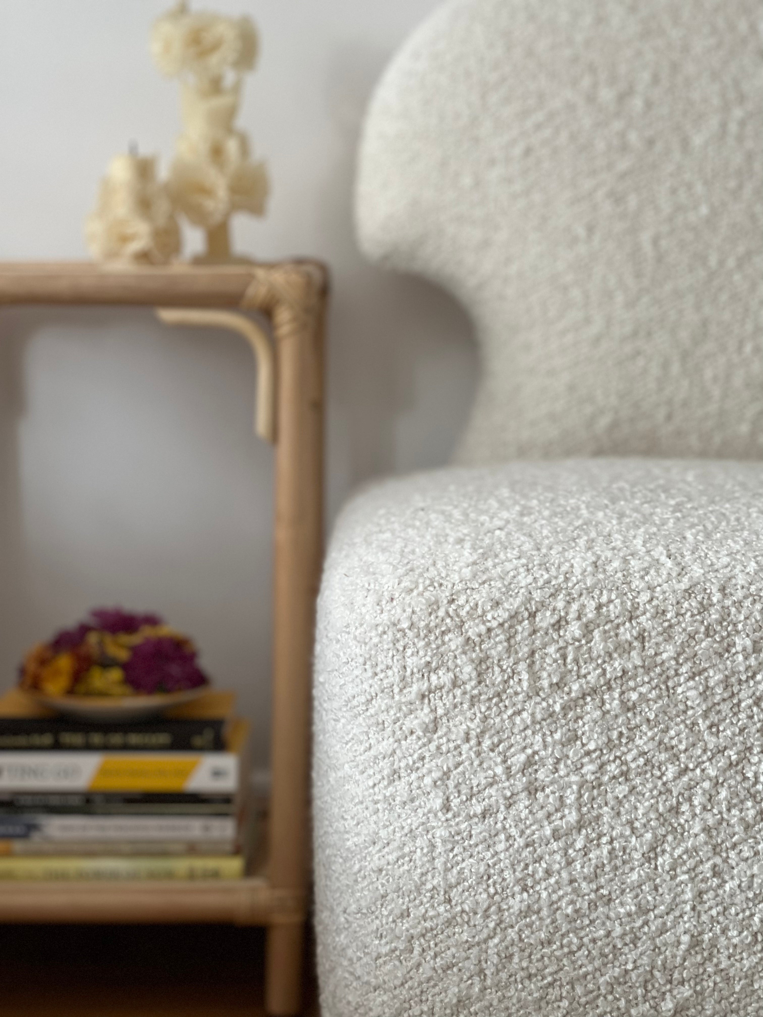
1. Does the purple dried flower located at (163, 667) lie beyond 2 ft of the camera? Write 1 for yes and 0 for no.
1
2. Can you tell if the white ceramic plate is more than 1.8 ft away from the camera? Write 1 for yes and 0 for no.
1
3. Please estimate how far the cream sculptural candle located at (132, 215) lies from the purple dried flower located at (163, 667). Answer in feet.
1.3
